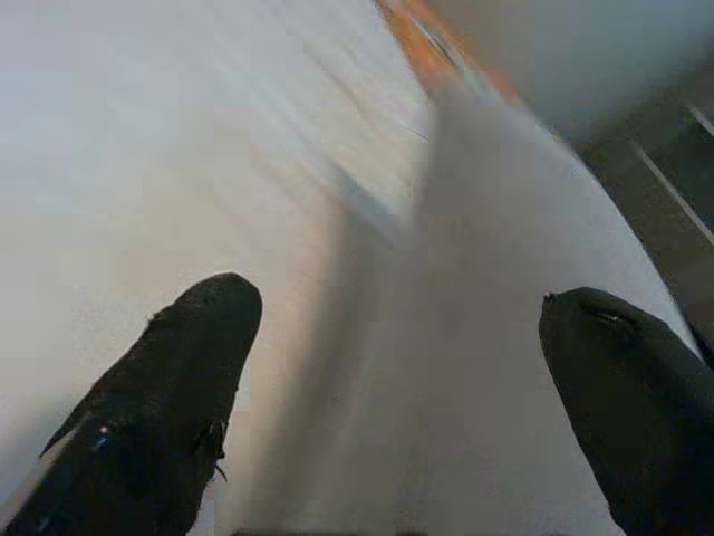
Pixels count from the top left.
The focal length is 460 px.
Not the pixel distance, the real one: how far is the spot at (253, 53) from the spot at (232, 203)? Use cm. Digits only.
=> 20.5
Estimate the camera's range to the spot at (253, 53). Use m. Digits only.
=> 0.408
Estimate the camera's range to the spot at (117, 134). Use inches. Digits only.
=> 9.5
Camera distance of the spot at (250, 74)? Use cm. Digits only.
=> 38.1
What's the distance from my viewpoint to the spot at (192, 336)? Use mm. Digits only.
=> 73
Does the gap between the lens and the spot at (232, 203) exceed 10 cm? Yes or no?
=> yes
